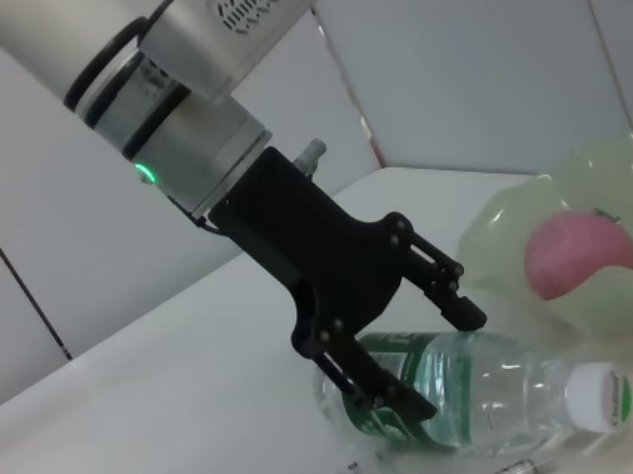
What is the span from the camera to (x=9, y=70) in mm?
859

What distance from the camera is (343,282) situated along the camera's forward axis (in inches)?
16.34

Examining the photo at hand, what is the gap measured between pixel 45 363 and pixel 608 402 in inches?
25.46

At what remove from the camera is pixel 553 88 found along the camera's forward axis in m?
0.716

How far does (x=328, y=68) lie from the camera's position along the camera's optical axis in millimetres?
991

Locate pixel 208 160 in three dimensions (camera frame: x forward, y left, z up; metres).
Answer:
(0.397, 0.048, 0.034)

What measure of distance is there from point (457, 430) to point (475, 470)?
2.7cm

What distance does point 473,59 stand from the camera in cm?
78.5

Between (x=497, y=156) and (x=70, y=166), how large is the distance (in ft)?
1.365

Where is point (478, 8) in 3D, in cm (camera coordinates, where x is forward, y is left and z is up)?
(74.1, -13.2, 18.7)

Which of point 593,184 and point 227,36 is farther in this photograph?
point 593,184

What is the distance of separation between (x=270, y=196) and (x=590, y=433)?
0.654 ft

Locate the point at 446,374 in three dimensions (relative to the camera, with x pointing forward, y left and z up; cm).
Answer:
(44.6, -6.5, -6.8)

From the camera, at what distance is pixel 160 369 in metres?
0.770

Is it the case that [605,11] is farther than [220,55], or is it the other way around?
[605,11]

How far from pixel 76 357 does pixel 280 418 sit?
0.399 metres

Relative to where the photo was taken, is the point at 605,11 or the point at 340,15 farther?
the point at 340,15

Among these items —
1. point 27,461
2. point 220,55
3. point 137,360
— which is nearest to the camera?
point 220,55

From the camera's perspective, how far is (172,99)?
390 mm

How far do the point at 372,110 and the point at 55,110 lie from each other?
33.3 cm

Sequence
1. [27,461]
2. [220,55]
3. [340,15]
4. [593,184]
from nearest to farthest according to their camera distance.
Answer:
[220,55] < [593,184] < [27,461] < [340,15]

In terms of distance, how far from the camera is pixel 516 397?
1.420 feet

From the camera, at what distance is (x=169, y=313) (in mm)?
893
